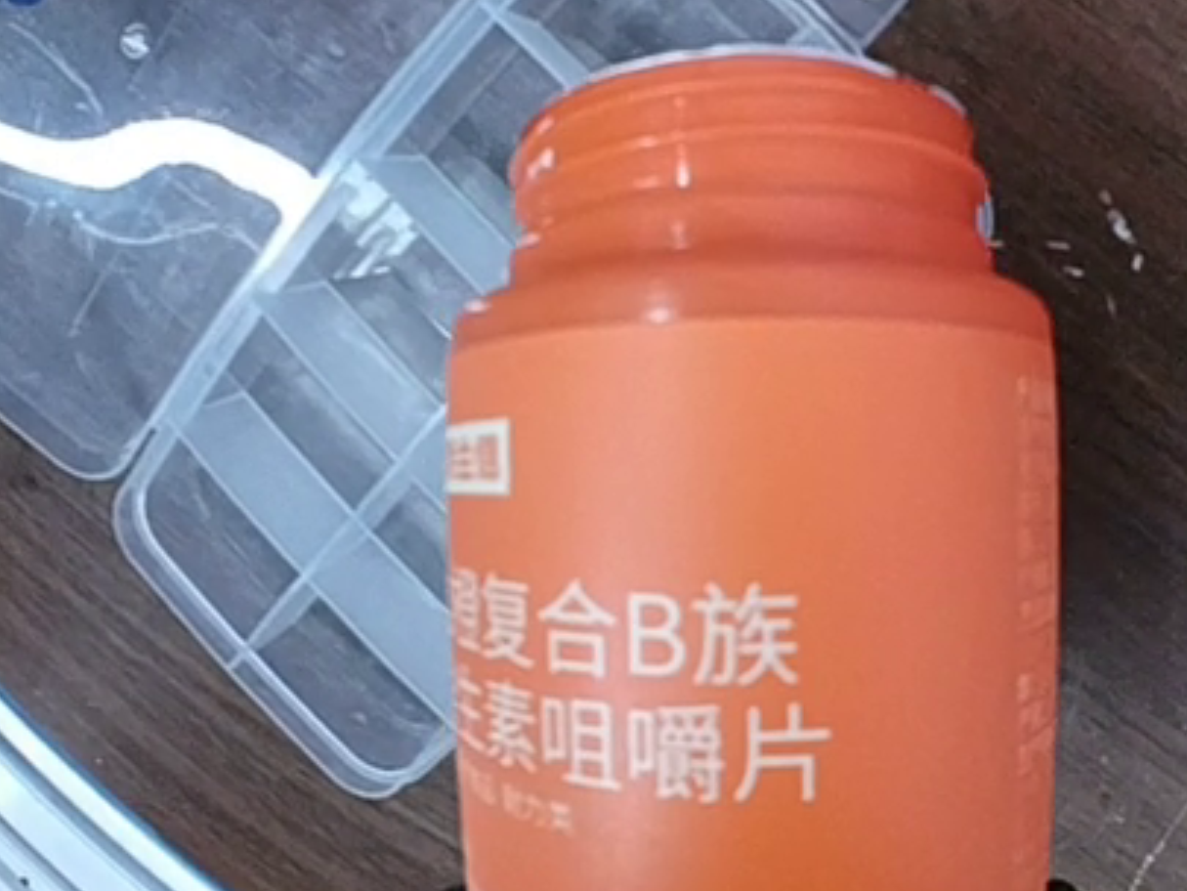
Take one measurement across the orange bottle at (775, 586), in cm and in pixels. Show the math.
Physical size ≈ 4.5 cm
Edge pixels: (452, 586), (1056, 586)
Size in the image = 1056 − 452 = 604 px
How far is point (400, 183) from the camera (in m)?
0.13
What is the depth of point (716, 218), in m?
0.07
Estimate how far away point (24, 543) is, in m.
0.17
